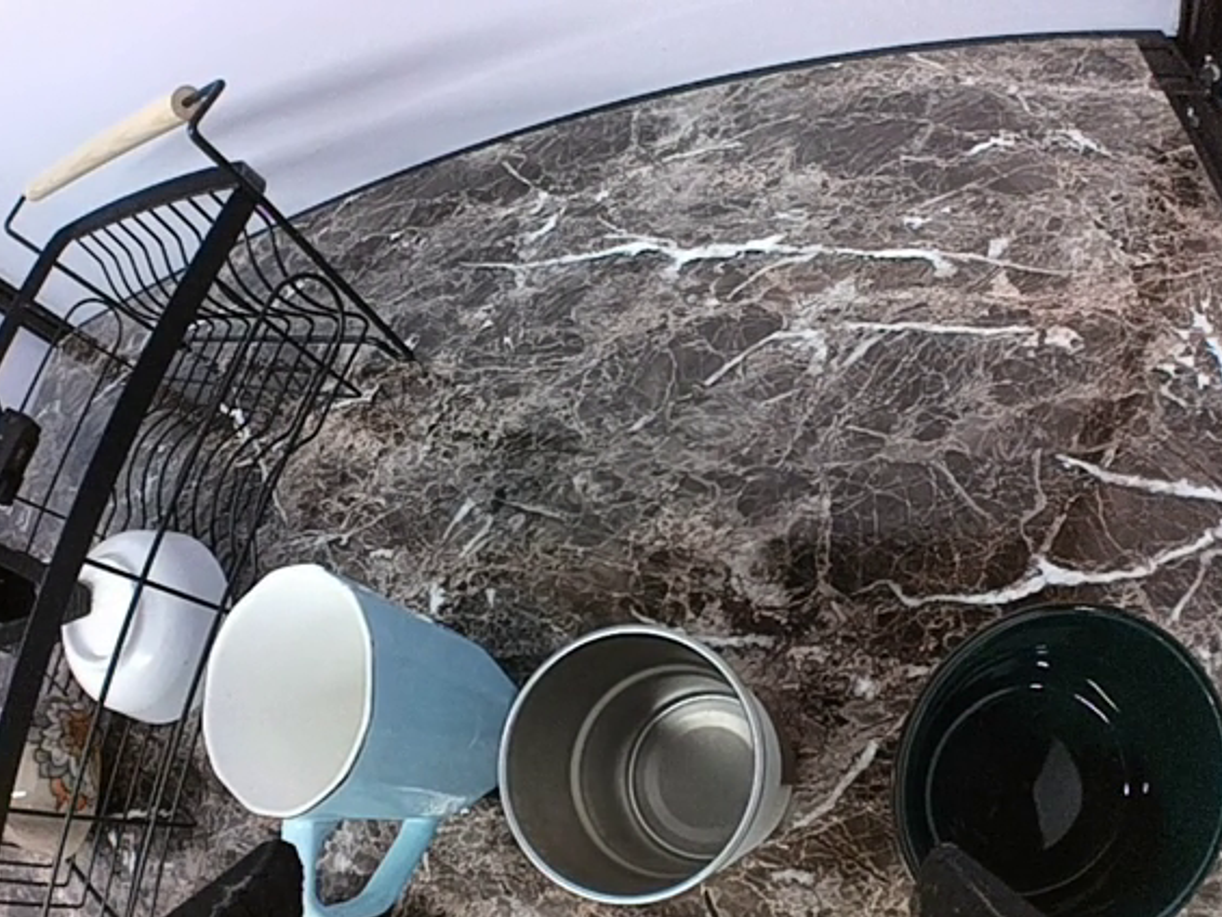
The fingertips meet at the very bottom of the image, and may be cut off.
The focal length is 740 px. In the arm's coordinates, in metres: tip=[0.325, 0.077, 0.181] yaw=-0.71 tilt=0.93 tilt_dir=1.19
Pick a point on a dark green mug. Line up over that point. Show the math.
Dark green mug: at (1067, 745)
Going straight down, the gripper lands at: (803, 849)
Offset right in the picture ≈ 0.096 m
Offset up in the picture ≈ 0.025 m
Picture right, in the arm's axes = (cos(yaw), sin(yaw)) = (cos(-0.71), sin(-0.71)) = (0.758, -0.652)
Picture up, in the arm's axes = (-sin(yaw), cos(yaw)) = (0.652, 0.758)
Move = offset right × picture right + offset up × picture up = 0.096 × (0.758, -0.652) + 0.025 × (0.652, 0.758) = (0.089, -0.044) m
Target = tip + move = (0.325, 0.077) + (0.089, -0.044) = (0.414, 0.033) m
Distance to move = √(0.089² + (-0.044)²) = 0.099 m
Lined up to begin with (within 0.02 m)? 0.099 ≥ 0.02, so no
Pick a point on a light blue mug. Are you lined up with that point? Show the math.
Light blue mug: at (331, 669)
Going straight down, the gripper lands at: (803, 849)
Offset right in the picture ≈ -0.139 m
Offset up in the picture ≈ 0.059 m
Picture right, in the arm's axes = (cos(yaw), sin(yaw)) = (cos(-0.71), sin(-0.71)) = (0.758, -0.652)
Picture up, in the arm's axes = (-sin(yaw), cos(yaw)) = (0.652, 0.758)
Move = offset right × picture right + offset up × picture up = -0.139 × (0.758, -0.652) + 0.059 × (0.652, 0.758) = (-0.067, 0.135) m
Target = tip + move = (0.325, 0.077) + (-0.067, 0.135) = (0.258, 0.212) m
Distance to move = √((-0.067)² + 0.135²) = 0.151 m
Lined up (within 0.02 m)? 0.151 ≥ 0.02, so no
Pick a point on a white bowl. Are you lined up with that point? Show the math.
White bowl: at (167, 626)
Going straight down, the gripper lands at: (803, 849)
Offset right in the picture ≈ -0.291 m
Offset up in the picture ≈ 0.094 m
Picture right, in the arm's axes = (cos(yaw), sin(yaw)) = (cos(-0.71), sin(-0.71)) = (0.758, -0.652)
Picture up, in the arm's axes = (-sin(yaw), cos(yaw)) = (0.652, 0.758)
Move = offset right × picture right + offset up × picture up = -0.291 × (0.758, -0.652) + 0.094 × (0.652, 0.758) = (-0.159, 0.261) m
Target = tip + move = (0.325, 0.077) + (-0.159, 0.261) = (0.166, 0.338) m
Distance to move = √((-0.159)² + 0.261²) = 0.306 m
Lined up (within 0.02 m)? 0.306 ≥ 0.02, so no
